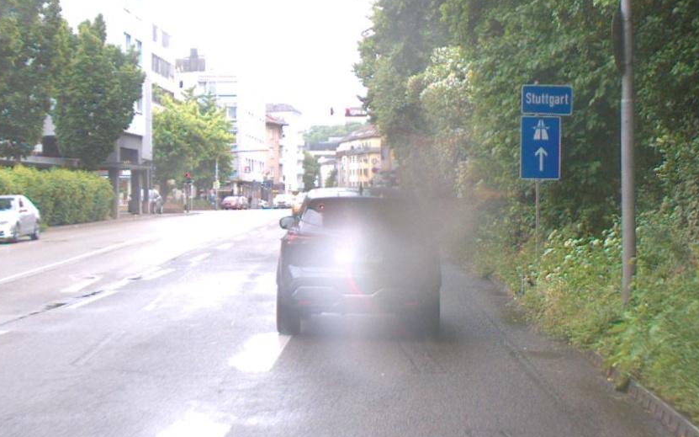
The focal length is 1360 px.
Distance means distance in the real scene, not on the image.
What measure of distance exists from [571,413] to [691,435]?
3.07 ft

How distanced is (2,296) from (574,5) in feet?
29.5

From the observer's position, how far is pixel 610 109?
21784mm

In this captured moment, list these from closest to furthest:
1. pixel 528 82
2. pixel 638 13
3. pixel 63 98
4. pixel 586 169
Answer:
pixel 638 13 → pixel 586 169 → pixel 528 82 → pixel 63 98

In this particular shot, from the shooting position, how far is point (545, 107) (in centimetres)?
2013

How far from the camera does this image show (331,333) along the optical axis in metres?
14.2

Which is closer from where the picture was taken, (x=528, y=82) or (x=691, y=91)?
(x=691, y=91)

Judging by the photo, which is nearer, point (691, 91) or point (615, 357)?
point (615, 357)

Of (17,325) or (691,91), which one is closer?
(691,91)

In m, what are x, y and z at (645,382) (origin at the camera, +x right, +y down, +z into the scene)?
(2.33, 1.23, 10.74)

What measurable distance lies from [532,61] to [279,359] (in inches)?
334

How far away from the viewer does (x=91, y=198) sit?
215 feet

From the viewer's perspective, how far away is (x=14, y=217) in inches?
1620

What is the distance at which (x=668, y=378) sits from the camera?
1028cm

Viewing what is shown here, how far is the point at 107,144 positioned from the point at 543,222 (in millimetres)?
52881

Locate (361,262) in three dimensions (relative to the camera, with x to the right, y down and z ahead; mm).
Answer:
(123, 431, 14066)

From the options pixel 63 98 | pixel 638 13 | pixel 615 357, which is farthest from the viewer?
pixel 63 98

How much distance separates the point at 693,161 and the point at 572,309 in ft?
8.75

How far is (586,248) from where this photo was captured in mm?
17752

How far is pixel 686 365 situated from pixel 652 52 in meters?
5.01

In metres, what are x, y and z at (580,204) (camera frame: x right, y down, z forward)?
(3.72, -0.23, 21.84)

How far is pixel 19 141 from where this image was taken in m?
58.7

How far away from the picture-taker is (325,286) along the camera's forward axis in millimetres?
14041
